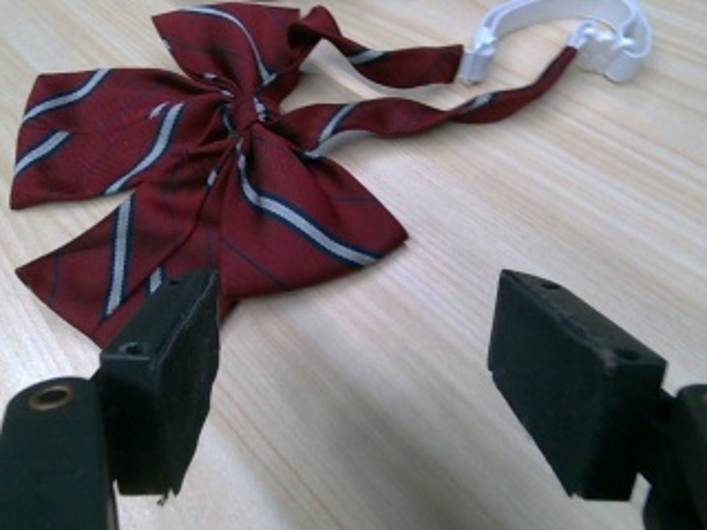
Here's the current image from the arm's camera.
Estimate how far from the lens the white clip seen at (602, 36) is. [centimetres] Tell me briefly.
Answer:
About 17.4 centimetres from the camera.
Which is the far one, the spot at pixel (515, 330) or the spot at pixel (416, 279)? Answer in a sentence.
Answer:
The spot at pixel (416, 279) is farther.
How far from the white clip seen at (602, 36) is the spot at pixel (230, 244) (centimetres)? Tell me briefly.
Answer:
Looks like 14.6 centimetres.
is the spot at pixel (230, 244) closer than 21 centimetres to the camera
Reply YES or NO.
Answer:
YES
